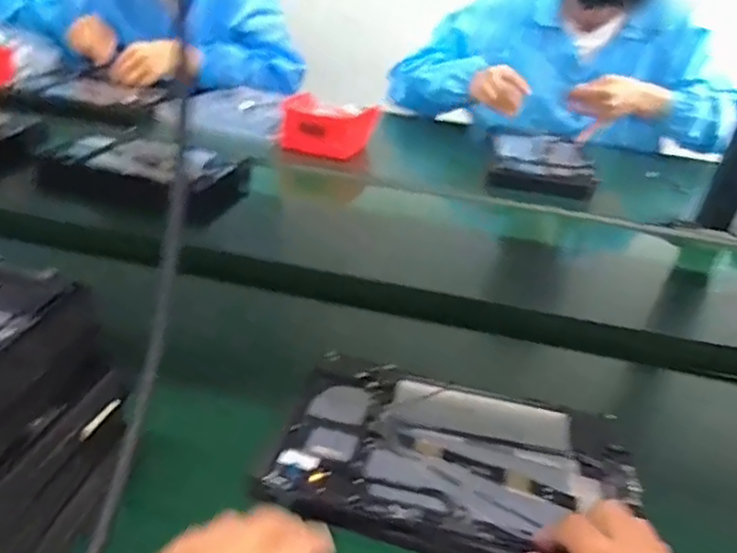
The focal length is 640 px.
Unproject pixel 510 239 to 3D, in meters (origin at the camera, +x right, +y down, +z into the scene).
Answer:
(0.304, -0.072, 1.400)

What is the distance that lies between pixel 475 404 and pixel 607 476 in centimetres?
10.8

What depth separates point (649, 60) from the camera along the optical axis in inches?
47.09

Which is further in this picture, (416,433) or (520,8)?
(520,8)

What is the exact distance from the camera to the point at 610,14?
1105 mm

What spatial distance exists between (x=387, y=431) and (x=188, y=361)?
1.589 ft

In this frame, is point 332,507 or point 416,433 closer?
point 332,507

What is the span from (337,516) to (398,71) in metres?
1.049

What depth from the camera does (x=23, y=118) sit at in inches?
38.02

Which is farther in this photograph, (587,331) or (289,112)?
(289,112)

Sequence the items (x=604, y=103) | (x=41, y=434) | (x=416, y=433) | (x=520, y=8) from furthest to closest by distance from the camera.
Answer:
1. (x=520, y=8)
2. (x=604, y=103)
3. (x=416, y=433)
4. (x=41, y=434)

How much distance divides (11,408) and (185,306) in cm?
51.8

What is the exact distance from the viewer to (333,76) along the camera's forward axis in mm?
2556

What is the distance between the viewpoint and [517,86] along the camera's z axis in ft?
3.504

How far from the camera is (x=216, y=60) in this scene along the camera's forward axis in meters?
1.292

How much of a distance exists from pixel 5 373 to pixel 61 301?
0.162 ft

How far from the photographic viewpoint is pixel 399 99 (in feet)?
4.229

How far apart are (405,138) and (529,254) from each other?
1.195 feet

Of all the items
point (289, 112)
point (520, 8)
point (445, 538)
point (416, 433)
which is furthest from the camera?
point (520, 8)

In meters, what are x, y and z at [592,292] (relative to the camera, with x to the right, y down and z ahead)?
(0.475, 0.040, 1.373)

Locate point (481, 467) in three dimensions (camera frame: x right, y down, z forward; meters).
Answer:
(0.078, 0.133, 0.431)

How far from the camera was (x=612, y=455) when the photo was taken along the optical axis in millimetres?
457

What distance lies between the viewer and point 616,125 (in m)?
1.251
